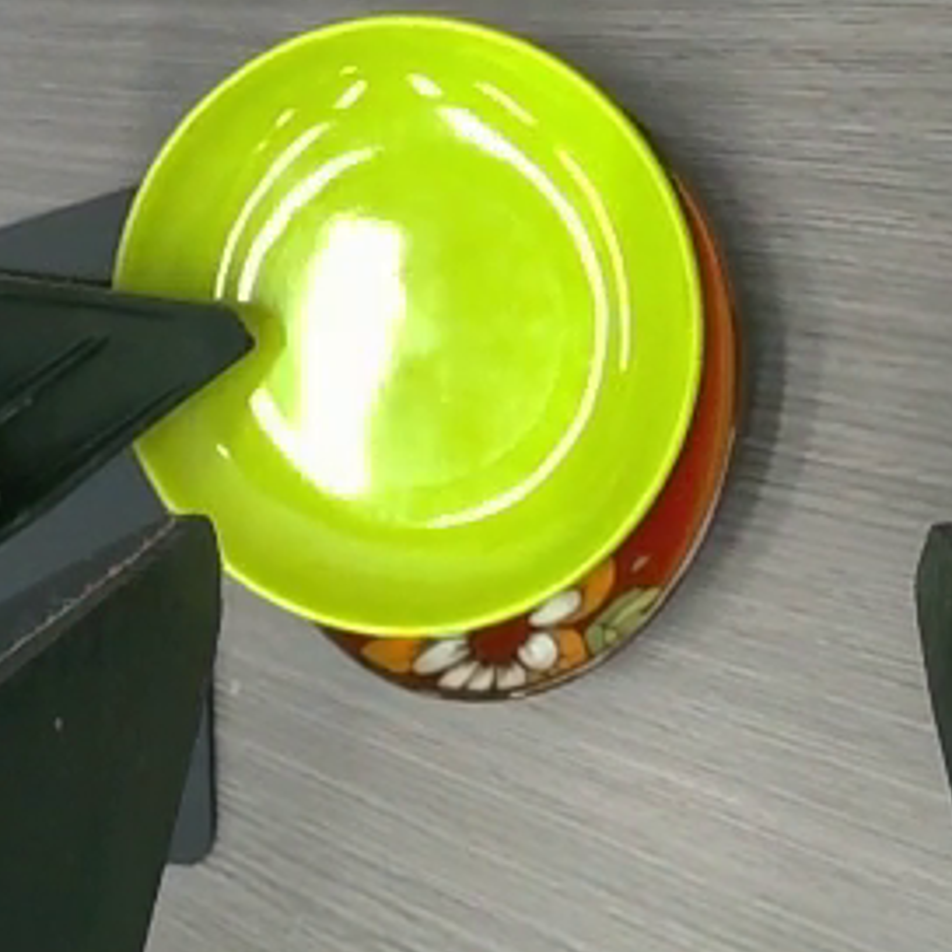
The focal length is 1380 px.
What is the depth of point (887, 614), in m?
0.304
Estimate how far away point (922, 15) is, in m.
0.311
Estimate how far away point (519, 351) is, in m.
0.341
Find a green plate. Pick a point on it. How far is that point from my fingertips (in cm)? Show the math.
Where the fingertips would meet: pixel (560, 552), depth ≈ 14.9 cm
Green plate: pixel (446, 232), depth ≈ 34.8 cm
Ahead = object depth - fingertip depth = 34.8 - 14.9 = 19.9 cm
Right of the fingertips ≈ -3.3 cm
Down from the fingertips ≈ -5.7 cm
Total distance = √(ahead² + right² + down²) = √(19.9² + (-3.3)² + (-5.7)²) = 21.0 cm
